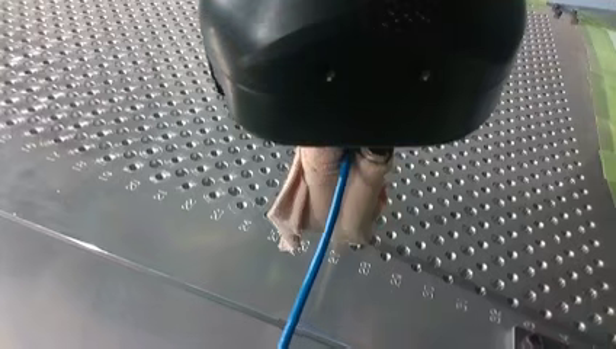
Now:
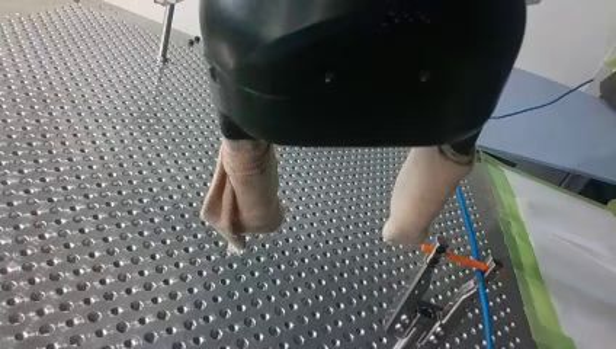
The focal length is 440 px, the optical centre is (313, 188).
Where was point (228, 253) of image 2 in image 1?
hidden
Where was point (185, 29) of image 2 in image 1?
out of view
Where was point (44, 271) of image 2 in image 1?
[81, 94]
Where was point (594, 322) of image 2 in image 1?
out of view
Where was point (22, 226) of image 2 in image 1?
[67, 64]
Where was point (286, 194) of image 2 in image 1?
hidden
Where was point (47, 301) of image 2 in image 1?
[80, 114]
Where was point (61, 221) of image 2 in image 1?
[102, 63]
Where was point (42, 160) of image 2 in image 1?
[92, 20]
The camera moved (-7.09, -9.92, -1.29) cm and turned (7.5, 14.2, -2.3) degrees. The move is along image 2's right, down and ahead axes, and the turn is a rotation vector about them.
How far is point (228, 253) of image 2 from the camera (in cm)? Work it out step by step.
Match in image 1: hidden, so can't triangulate
Depth ≈ 40.1 cm
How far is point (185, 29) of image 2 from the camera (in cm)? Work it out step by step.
Match in image 1: out of view, so can't triangulate
Depth ≈ 87.2 cm
